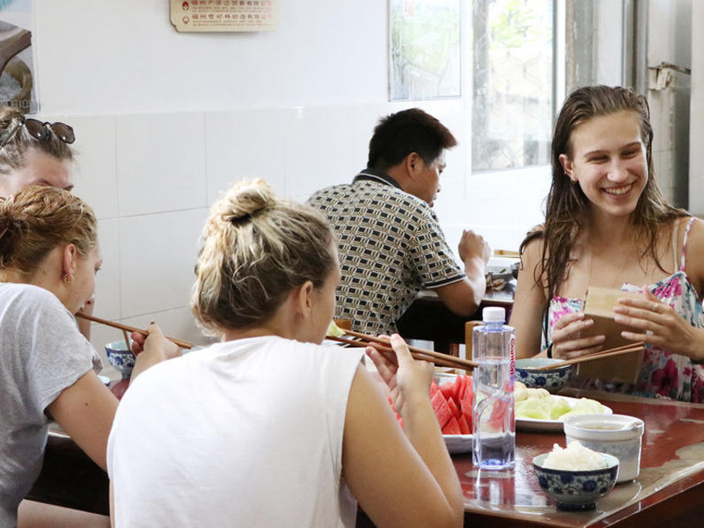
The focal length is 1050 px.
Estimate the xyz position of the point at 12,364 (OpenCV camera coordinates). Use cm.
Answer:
(-64, 19, 198)

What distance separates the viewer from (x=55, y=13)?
3.17 metres

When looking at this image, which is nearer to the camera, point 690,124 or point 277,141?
point 277,141

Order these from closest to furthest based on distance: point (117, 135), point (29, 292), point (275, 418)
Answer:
point (275, 418) → point (29, 292) → point (117, 135)

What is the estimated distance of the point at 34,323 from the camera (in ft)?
6.46

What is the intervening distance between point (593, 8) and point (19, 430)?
4556mm

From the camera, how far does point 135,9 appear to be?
135 inches

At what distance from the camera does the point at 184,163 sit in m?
3.61

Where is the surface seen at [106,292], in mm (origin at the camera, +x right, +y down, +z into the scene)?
(-781, 91, 3362)

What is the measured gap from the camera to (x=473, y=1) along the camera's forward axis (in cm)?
507

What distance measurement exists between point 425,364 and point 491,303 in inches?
73.0

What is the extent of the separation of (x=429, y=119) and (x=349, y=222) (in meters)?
0.55

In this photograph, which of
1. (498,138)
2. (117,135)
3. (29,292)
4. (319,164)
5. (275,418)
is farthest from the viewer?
(498,138)

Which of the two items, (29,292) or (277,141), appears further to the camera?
(277,141)

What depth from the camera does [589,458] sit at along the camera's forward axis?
163cm

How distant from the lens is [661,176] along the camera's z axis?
5850 millimetres

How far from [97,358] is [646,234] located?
135 centimetres

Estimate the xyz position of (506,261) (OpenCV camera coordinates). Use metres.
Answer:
(0.61, -0.01, 4.12)

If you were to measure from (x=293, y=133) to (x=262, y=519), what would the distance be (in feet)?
8.75

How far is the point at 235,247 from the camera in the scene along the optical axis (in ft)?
5.17

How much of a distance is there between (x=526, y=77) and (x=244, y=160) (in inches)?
88.9

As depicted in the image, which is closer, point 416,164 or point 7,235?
point 7,235

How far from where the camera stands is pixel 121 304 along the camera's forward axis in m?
3.42
